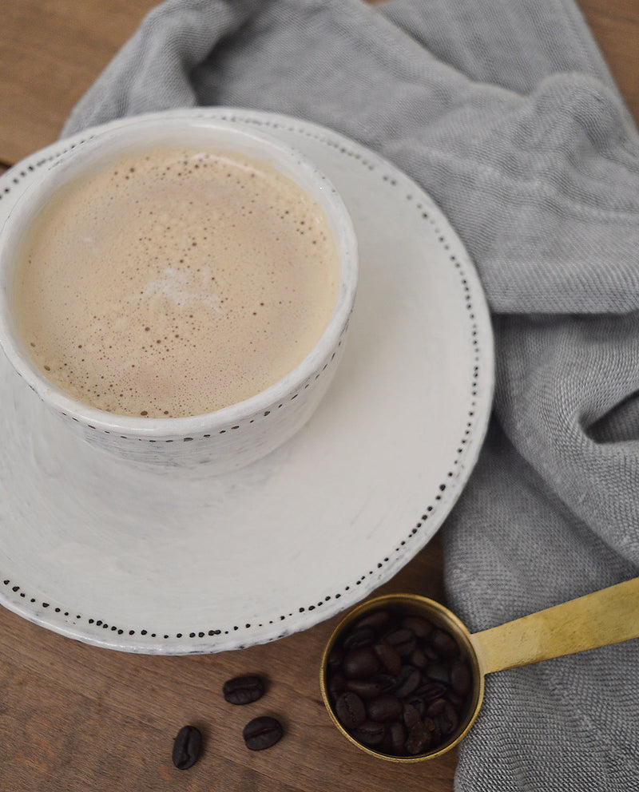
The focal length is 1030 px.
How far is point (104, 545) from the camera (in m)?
0.250
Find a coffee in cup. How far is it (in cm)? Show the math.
Location: (176, 282)
Endpoints: (15, 315), (336, 251)
Apparent size = √((336 − 15)² + (315 − 251)²) = 327 px
Actual size ≈ 7.9 cm
Distance from the camera = focal length × actual size ÷ apparent size = 1030 × 7.9 ÷ 327 = 24.9 cm
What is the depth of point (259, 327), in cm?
24.5
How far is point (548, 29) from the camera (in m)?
0.321
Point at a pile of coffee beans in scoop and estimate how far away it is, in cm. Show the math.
Location: (397, 683)
Endpoints: (347, 625), (446, 738)
Apparent size = √((446 − 347)² + (738 − 625)²) = 150 px
Actual size ≈ 3.8 cm
Distance from the camera = focal length × actual size ÷ apparent size = 1030 × 3.8 ÷ 150 = 26.1 cm
